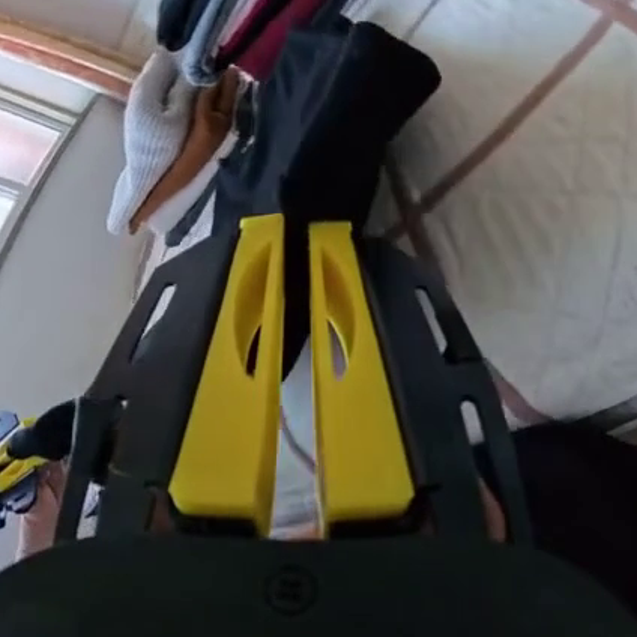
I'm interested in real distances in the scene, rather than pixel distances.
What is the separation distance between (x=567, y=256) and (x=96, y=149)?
212.4cm

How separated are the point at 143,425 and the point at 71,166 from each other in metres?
2.07

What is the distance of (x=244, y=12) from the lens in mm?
523

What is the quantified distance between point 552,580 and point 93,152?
7.192ft

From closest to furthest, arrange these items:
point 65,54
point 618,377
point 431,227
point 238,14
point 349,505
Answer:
point 349,505
point 618,377
point 431,227
point 238,14
point 65,54

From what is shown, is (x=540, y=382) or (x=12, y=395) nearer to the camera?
(x=540, y=382)

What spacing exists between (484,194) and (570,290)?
80mm

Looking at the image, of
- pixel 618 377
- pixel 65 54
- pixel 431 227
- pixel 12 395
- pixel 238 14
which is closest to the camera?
pixel 618 377

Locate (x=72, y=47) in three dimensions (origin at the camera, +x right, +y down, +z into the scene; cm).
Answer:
(-130.8, -141.8, 171.5)

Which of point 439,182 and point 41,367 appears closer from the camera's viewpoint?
point 439,182

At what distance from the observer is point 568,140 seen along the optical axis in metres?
0.20

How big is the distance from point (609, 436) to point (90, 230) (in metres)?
1.78

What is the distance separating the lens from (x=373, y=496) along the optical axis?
6.5 centimetres

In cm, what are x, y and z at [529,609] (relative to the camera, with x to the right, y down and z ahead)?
(2.9, 4.0, 4.6)

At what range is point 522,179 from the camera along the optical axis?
0.722ft

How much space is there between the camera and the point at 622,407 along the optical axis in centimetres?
21.5

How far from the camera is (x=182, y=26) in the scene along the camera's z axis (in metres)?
0.53

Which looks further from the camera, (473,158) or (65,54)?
(65,54)

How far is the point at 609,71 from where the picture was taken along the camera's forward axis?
0.17 m

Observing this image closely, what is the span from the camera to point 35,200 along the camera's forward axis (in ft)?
4.95

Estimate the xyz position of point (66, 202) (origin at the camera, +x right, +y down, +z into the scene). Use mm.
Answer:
(-1078, -483, 1565)

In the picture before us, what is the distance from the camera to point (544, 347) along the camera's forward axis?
8.61 inches

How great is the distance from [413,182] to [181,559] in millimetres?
290
